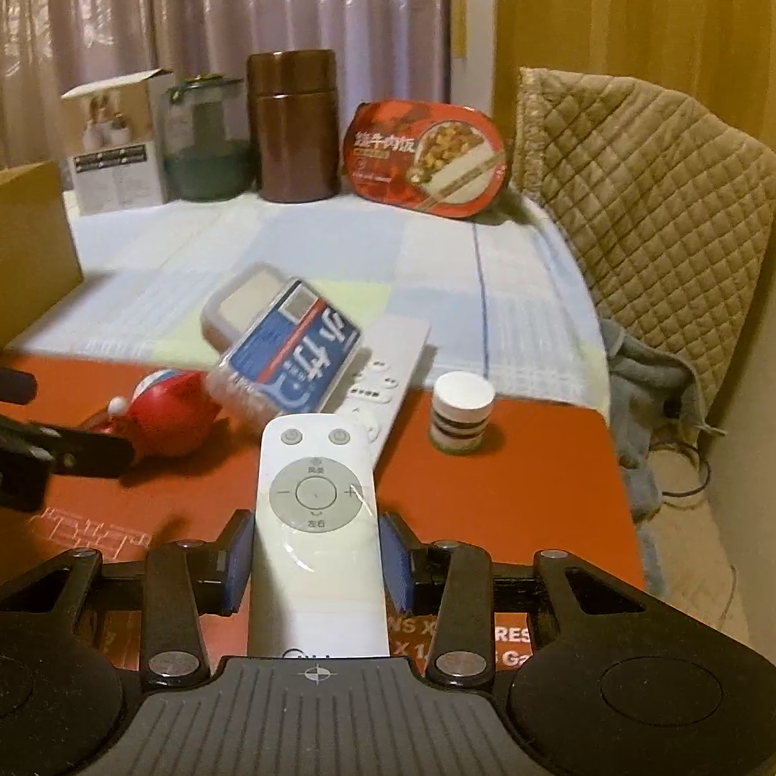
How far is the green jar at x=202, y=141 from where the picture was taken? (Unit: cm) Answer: 54.2 centimetres
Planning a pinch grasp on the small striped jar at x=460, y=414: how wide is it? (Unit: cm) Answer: 3.0 centimetres
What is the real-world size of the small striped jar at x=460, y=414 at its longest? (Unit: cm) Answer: 4.4 centimetres
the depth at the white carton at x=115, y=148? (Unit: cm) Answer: 54.2 centimetres
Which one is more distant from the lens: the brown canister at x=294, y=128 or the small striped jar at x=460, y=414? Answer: The brown canister
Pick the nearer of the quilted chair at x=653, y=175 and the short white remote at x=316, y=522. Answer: The short white remote
